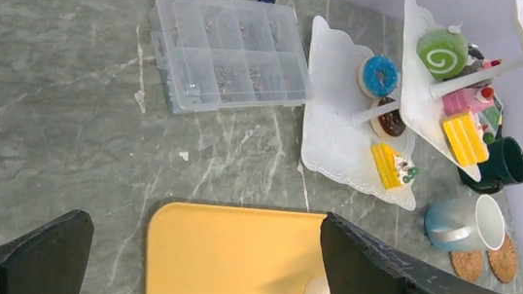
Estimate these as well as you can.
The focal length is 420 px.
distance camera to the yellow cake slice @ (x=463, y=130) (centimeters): 53.2
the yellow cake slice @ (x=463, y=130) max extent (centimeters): 6.7
